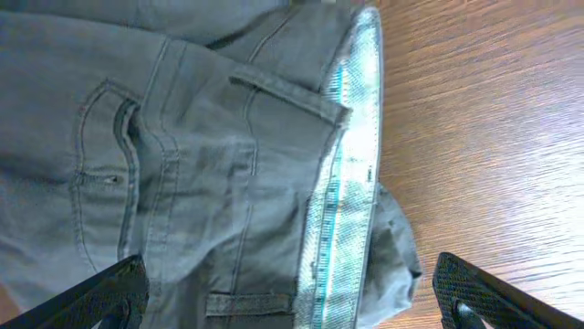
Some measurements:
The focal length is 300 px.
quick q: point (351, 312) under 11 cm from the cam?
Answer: No
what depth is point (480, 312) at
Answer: Somewhere near 0.07 m.
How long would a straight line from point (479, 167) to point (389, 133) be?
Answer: Straight line: 0.07 m.
